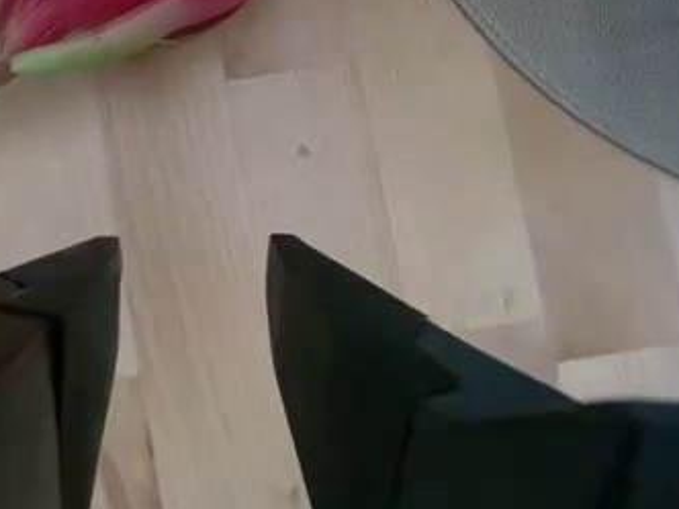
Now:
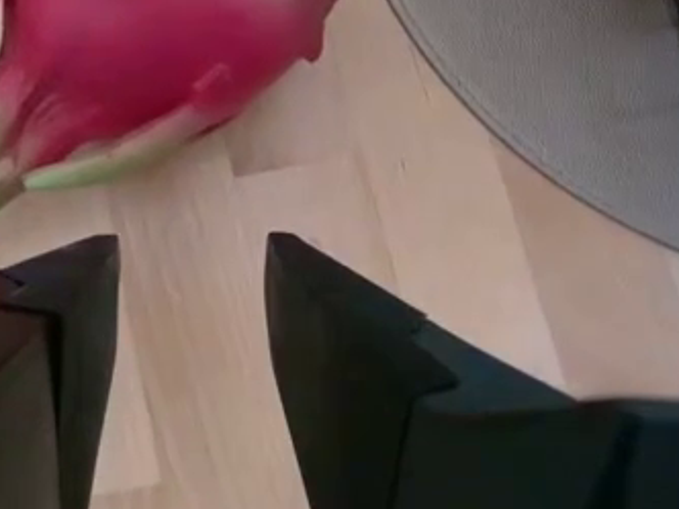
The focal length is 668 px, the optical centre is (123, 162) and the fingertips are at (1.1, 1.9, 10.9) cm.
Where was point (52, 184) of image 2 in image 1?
[39, 68]
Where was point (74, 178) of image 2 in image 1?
[62, 63]
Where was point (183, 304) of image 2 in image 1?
[169, 205]
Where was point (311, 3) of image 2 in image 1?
out of view
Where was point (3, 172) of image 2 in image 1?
out of view
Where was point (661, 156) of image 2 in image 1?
[662, 76]
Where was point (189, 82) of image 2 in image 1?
out of view
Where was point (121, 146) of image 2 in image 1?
[110, 29]
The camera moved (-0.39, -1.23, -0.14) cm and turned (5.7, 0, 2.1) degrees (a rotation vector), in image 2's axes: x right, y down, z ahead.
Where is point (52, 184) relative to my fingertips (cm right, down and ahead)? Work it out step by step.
Same point in image 1: (39, 68)
Lens distortion: small
Without the rotation = (39, 68) rotated by (-5.7, 0, -2.1) degrees = (38, 138)
Shift in y = 138 - 184 = -46 px
Pixels from centre = 138 - 162 = -24 px
Depth = (focal length * move down - pixels from centre * move ahead) / shift = (668 * (-1.23) - (-24) * (-0.14)) / (-46) = (-821.64 - 3.36) / (-46) = -825 / (-46) = 17.9 cm
Right of the camera = (x - centre x) * depth / focal length = (52 - 123) * 17.9 / 668 = -1.9 cm
Down from the camera = (y - centre y) * depth / focal length = (184 - 162) * 17.9 / 668 = 0.6 cm
Offset = (right, down, depth) - fingertips = (-1.9, 0.6, 17.9) - (1.1, 1.9, 10.9) = (-3.0, -1.3, 7.0) cm
Would the fingertips close on that exact spot? no
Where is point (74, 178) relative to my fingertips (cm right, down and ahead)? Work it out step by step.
Same point in image 1: (62, 63)
Lens distortion: small
Without the rotation = (62, 63) rotated by (-5.7, 0, -2.1) degrees = (60, 132)
Shift in y = 132 - 178 = -46 px
Pixels from centre = 132 - 162 = -30 px
Depth = (focal length * move down - pixels from centre * move ahead) / shift = (668 * (-1.23) - (-30) * (-0.14)) / (-46) = (-821.64 - 4.2) / (-46) = -825.84 / (-46) = 18.0 cm
Right of the camera = (x - centre x) * depth / focal length = (74 - 123) * 18.0 / 668 = -1.3 cm
Down from the camera = (y - centre y) * depth / focal length = (178 - 162) * 18.0 / 668 = 0.4 cm
Offset = (right, down, depth) - fingertips = (-1.3, 0.4, 18.0) - (1.1, 1.9, 10.9) = (-2.4, -1.5, 7.1) cm
Would the fingertips close on that exact spot? no
